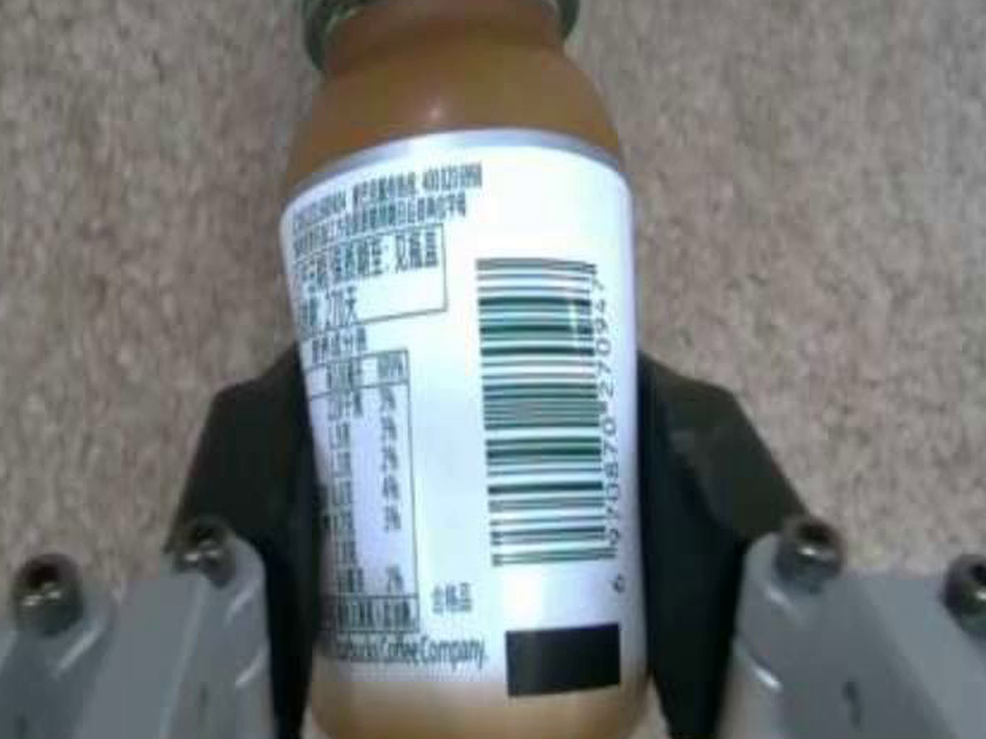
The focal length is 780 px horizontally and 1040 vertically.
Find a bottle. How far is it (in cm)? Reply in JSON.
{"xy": [461, 207], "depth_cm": 9.6}
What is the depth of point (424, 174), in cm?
9.7
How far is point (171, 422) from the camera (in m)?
0.14
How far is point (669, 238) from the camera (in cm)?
16.2
